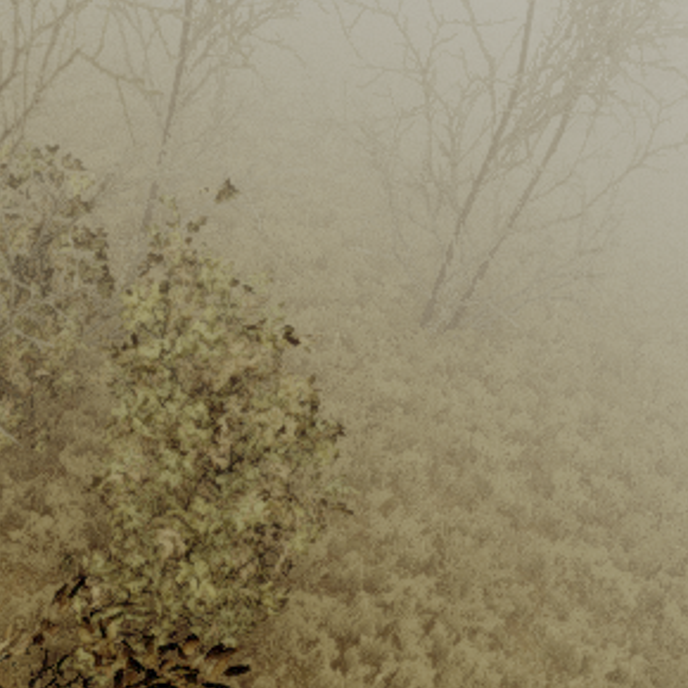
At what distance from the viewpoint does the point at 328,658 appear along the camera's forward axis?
7.79m

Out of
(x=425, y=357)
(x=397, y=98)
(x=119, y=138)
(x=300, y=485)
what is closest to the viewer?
(x=300, y=485)

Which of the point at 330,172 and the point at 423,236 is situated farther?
the point at 330,172

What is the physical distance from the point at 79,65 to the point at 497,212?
11.8m

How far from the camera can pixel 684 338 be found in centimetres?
1583

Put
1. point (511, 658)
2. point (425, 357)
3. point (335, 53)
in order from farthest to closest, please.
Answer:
point (335, 53), point (425, 357), point (511, 658)

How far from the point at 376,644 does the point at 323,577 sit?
101 centimetres

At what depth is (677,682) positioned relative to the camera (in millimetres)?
8819

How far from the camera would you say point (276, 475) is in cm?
565

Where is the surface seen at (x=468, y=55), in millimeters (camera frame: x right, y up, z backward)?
(5487, 12751, -31534)

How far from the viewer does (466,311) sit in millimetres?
14156

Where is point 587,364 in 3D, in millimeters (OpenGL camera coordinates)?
(4494, -316, -13777)

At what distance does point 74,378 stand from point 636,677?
686cm

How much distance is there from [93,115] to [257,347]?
1125 cm

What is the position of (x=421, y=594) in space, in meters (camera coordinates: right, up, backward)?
(0.85, -2.54, -8.44)

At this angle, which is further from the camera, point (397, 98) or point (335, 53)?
point (335, 53)

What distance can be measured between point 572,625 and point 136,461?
5.88 meters

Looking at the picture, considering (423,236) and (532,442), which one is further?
(423,236)

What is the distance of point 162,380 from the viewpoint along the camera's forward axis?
18.7 ft

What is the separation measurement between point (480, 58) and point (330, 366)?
1001 inches

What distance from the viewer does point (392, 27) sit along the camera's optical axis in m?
30.7

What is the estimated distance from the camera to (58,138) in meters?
14.5
